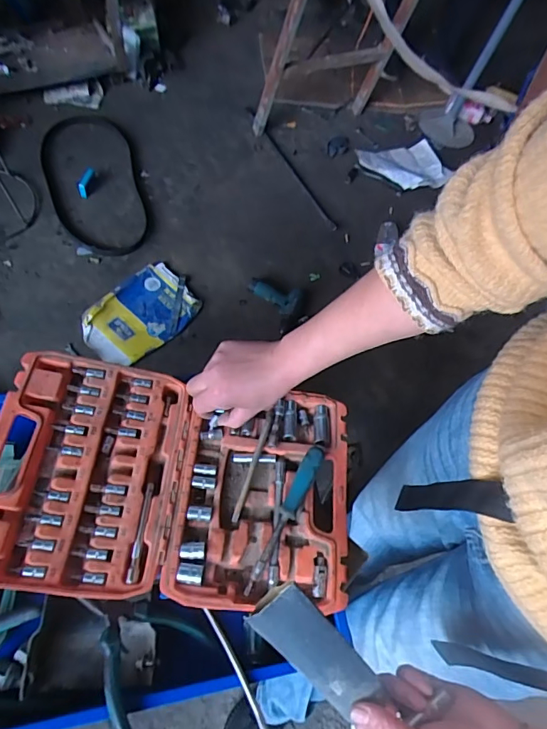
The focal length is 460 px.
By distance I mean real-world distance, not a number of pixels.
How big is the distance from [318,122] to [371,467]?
1.341 meters

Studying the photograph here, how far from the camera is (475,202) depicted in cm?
32.1

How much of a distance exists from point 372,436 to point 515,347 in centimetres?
91.1

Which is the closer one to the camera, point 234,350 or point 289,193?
point 234,350

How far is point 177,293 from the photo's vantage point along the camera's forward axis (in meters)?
1.378

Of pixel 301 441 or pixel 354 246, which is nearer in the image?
pixel 301 441

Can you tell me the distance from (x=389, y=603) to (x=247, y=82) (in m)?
1.717

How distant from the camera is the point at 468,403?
0.496 m

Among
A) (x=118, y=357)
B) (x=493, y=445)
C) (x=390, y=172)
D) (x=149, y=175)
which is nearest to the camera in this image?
(x=493, y=445)

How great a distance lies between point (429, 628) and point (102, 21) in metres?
1.696

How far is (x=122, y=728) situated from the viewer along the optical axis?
0.411 m

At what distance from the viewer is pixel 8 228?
51.69 inches

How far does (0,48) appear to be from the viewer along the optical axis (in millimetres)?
1366

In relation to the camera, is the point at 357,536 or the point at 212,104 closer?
the point at 357,536

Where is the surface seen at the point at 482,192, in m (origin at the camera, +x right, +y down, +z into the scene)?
(0.146, -0.120, 0.320)

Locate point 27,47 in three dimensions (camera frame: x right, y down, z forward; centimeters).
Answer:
(-75.4, -97.0, 140.4)

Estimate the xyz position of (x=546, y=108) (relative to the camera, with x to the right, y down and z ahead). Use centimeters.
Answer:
(16.9, -15.9, 28.4)

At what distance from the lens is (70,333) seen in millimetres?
1301

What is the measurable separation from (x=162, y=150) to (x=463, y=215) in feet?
4.756

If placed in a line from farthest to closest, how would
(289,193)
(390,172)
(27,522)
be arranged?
1. (390,172)
2. (289,193)
3. (27,522)

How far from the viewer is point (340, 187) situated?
1.746 m

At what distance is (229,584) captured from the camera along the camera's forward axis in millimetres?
475

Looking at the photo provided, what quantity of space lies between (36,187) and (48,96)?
308 mm
